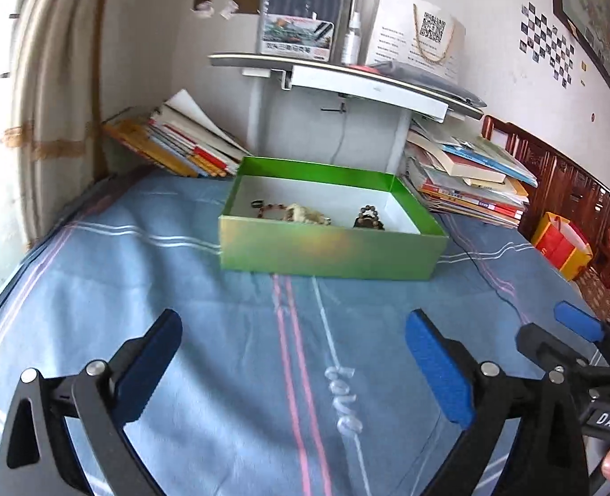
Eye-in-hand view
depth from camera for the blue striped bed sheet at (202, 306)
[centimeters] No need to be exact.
about 26 centimeters
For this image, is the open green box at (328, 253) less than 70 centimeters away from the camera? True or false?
true
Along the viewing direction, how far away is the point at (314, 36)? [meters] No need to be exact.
about 0.37 meters
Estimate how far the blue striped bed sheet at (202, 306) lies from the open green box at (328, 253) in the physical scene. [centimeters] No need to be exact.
about 15 centimeters
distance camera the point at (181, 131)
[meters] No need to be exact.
about 0.42 meters
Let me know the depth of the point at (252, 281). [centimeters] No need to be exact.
about 31 centimeters
